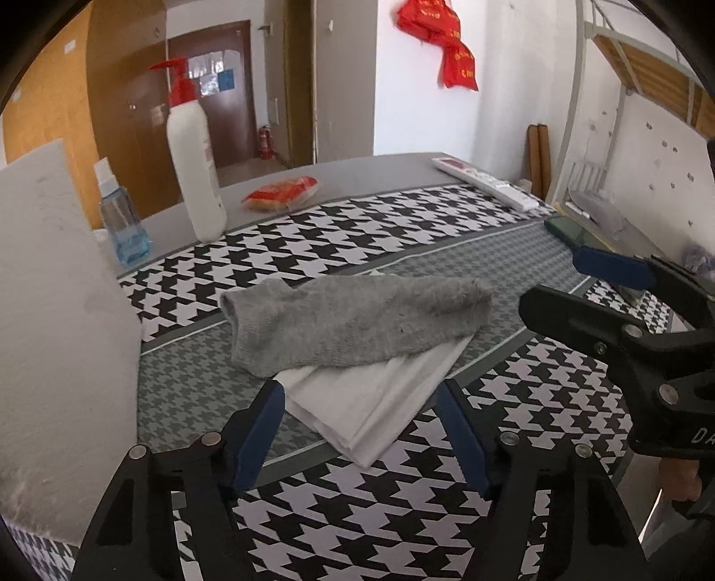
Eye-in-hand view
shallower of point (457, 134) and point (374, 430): point (374, 430)
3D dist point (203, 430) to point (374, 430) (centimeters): 9.3
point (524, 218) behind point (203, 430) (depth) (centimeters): 18.0
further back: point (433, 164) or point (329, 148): point (329, 148)
